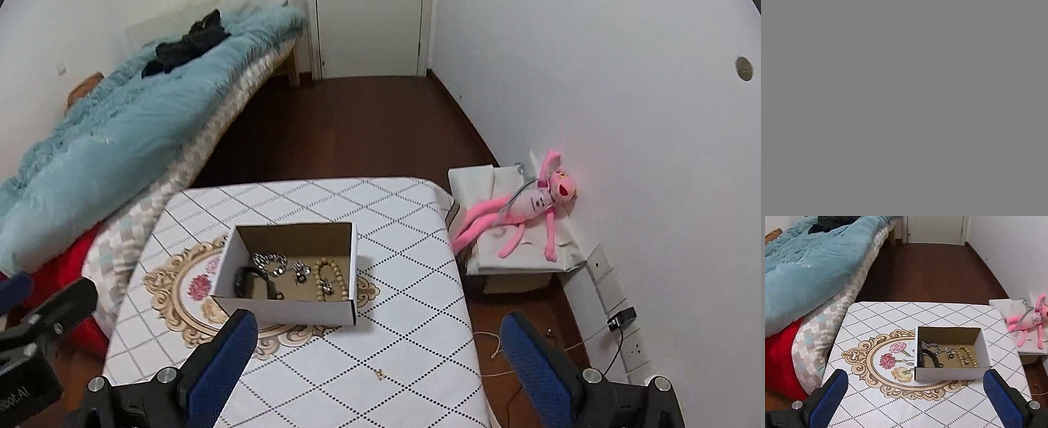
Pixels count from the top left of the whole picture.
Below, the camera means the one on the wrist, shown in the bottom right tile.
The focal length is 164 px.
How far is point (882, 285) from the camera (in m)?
1.426
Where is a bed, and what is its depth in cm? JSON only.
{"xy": [787, 277], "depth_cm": 41.0}
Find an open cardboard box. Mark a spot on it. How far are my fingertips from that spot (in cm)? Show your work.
Where the fingertips would meet: at (914, 364), depth ~ 13.1 cm
Open cardboard box: at (950, 373), depth ~ 35.1 cm
Forward = object depth - fingertip depth = 35.1 - 13.1 = 22.0 cm
Right of the fingertips ~ 8.1 cm
Down from the fingertips ~ 8.1 cm
Straight-line distance = sqrt(forward**2 + right**2 + down**2) = sqrt(22.0**2 + 8.1**2 + 8.1**2) = 24.8 cm
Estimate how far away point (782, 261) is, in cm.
74.7
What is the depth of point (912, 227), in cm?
201.2
